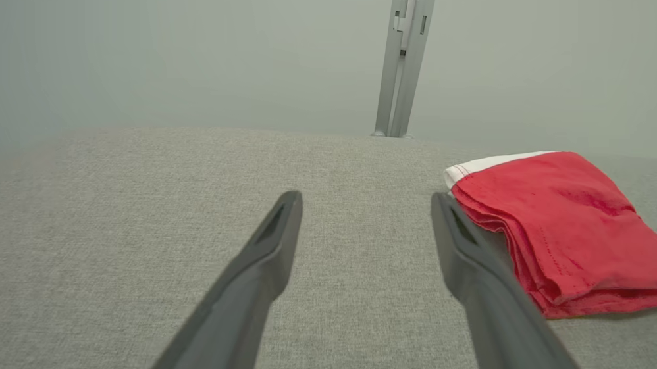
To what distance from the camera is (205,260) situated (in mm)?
239

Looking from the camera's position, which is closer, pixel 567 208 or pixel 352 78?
pixel 567 208

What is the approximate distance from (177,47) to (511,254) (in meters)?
0.72

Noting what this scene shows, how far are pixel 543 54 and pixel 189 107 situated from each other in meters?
0.80

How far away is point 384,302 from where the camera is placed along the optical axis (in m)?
0.21

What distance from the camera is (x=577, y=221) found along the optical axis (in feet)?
0.74

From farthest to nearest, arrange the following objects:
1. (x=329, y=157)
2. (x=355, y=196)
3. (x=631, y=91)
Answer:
(x=631, y=91)
(x=329, y=157)
(x=355, y=196)

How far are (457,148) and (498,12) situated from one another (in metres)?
0.39

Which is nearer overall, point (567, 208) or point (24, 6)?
point (567, 208)

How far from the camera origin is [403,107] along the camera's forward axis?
73.8 cm

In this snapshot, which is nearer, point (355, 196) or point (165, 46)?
point (355, 196)

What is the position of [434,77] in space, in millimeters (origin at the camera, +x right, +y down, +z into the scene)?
(236, -239, 698)

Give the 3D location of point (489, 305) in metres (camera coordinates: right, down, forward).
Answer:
(0.035, 0.027, 0.067)

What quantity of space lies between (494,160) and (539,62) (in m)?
0.55

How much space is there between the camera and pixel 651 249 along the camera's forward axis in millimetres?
225

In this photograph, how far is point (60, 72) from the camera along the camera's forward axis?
705mm

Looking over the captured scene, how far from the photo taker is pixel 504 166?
28.6 cm

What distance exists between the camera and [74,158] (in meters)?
0.36

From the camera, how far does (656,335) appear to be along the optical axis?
0.20 m

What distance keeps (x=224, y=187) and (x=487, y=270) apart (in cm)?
27.6

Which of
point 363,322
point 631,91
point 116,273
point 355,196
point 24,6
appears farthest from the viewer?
point 631,91

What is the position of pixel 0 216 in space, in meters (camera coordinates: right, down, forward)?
(-0.273, 0.026, 0.277)

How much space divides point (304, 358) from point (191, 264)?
10.7 centimetres
